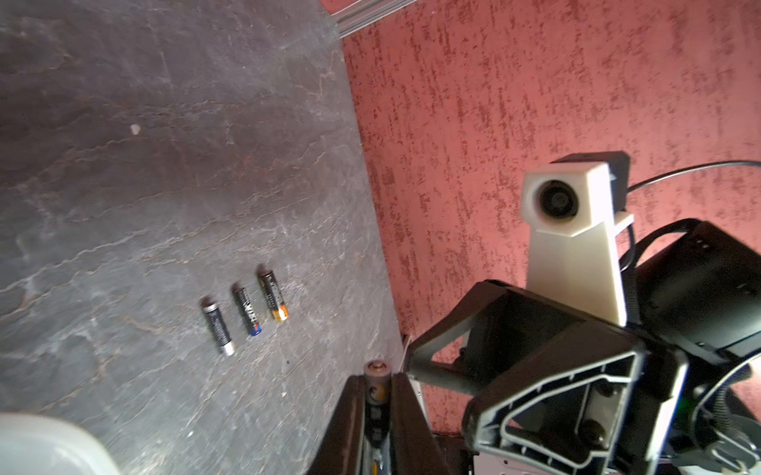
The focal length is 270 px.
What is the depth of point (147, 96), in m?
0.194
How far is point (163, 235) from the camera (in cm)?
19.0
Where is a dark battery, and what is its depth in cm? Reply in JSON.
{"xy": [241, 295], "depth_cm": 23.6}
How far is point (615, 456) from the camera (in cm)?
12.7
